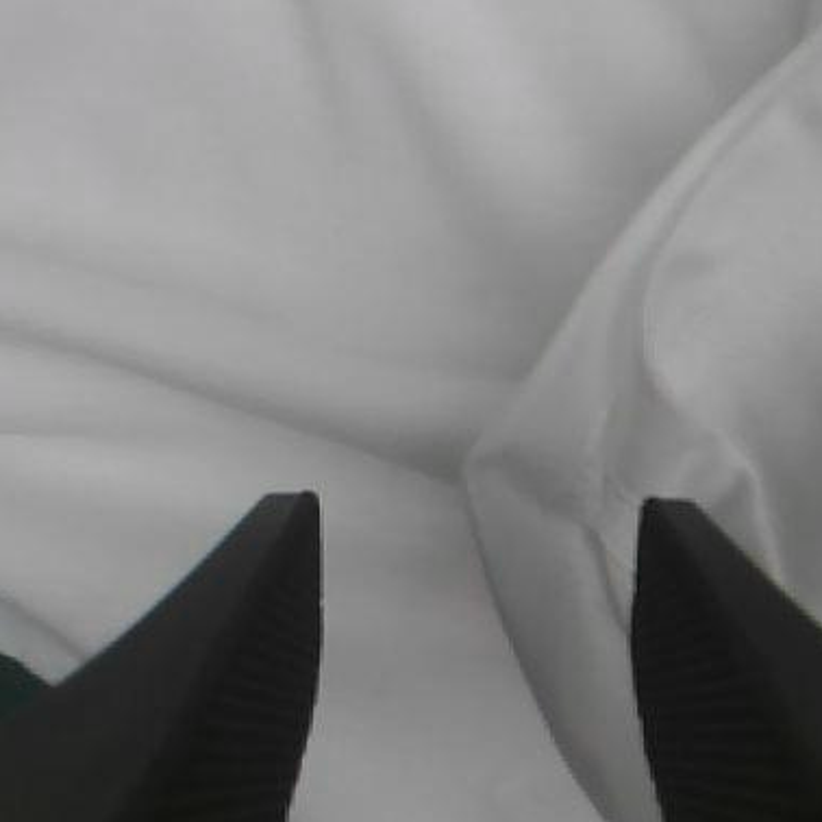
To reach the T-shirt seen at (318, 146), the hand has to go left.
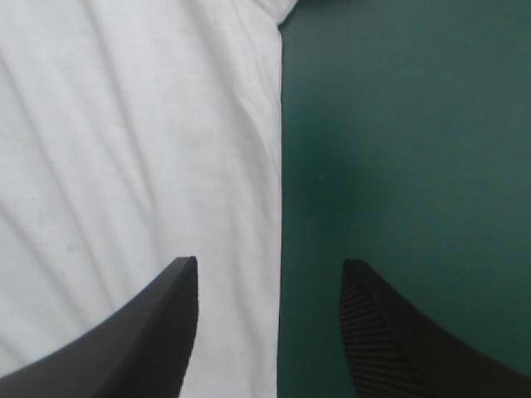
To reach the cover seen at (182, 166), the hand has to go left.
